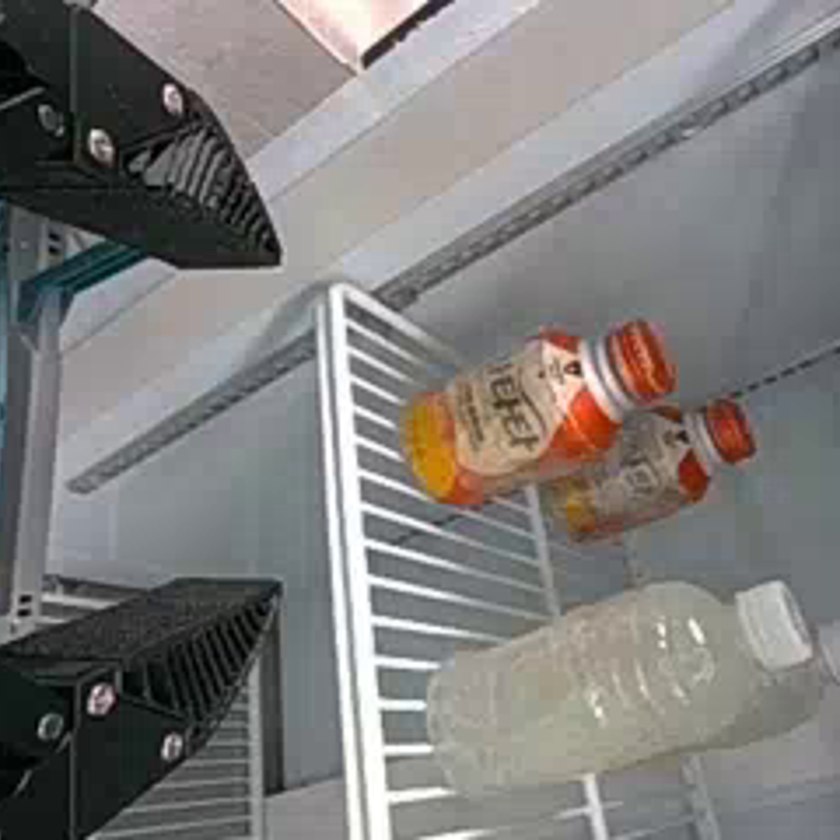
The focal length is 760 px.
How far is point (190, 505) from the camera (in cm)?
61.2
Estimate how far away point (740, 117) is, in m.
0.362
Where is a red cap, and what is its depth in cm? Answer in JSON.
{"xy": [635, 341], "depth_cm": 34.8}
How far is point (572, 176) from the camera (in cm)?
37.7
